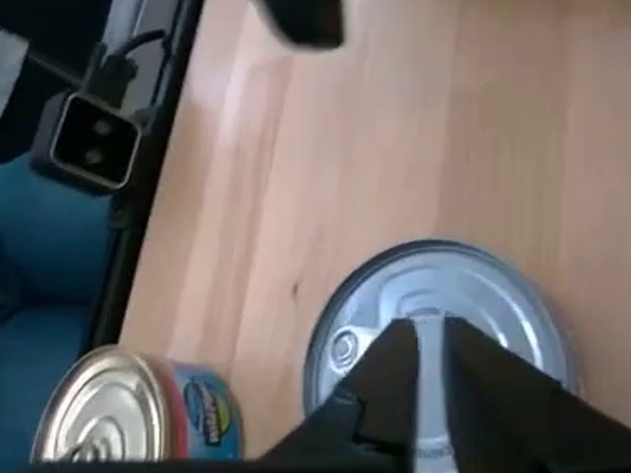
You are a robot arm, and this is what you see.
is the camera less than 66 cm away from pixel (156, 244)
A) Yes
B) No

A

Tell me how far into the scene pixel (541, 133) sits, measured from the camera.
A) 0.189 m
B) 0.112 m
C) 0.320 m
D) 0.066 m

A

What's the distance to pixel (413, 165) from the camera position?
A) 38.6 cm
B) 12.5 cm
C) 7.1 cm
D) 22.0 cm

D

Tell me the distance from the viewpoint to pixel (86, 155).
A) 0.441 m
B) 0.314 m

B

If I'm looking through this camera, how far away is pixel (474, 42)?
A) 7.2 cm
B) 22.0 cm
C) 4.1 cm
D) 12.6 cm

B

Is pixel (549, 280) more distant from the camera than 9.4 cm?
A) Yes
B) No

A

